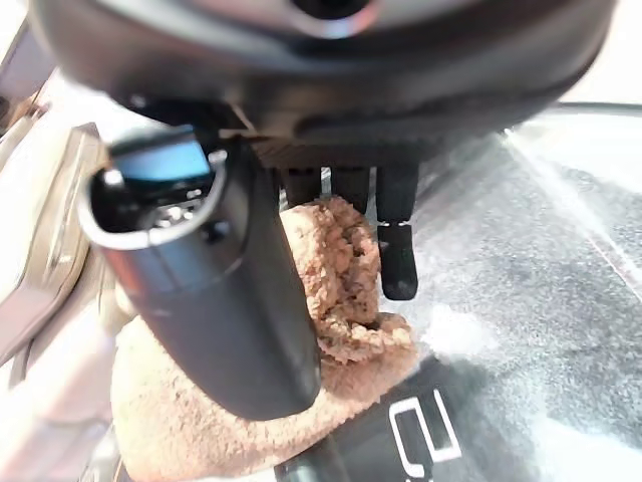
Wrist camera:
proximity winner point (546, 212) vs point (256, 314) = Point (256, 314)
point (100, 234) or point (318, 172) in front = Point (100, 234)
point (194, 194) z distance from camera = 5.6 centimetres
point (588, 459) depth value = 10.2 centimetres
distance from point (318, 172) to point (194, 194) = 7.4 centimetres
